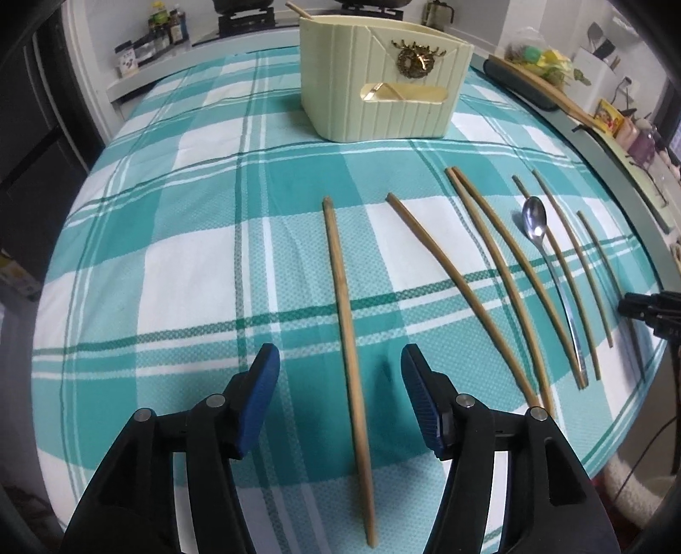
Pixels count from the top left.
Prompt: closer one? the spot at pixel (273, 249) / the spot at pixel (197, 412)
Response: It looks like the spot at pixel (197, 412) is nearer.

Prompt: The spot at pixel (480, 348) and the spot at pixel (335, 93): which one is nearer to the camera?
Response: Looks like the spot at pixel (480, 348).

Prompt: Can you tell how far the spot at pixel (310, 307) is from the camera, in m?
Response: 0.153 meters.

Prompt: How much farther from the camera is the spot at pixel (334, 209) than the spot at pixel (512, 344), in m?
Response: Something like 0.045 meters.

